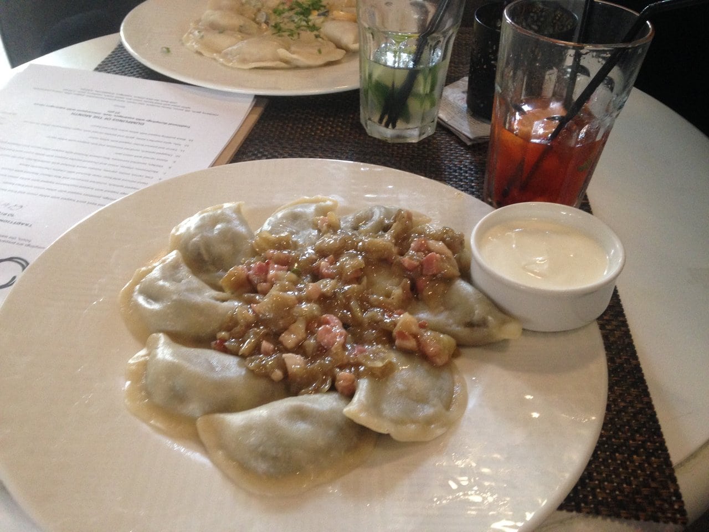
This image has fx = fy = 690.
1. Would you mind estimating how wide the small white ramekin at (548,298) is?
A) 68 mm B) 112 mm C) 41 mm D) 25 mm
A)
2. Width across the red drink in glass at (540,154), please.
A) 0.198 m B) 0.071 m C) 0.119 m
B)
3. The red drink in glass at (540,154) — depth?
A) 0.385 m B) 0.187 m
A)
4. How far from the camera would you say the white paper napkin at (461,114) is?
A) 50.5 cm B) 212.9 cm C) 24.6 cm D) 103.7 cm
A)
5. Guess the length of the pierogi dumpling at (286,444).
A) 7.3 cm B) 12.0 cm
A)
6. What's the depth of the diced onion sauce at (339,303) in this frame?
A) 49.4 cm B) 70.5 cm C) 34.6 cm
C)
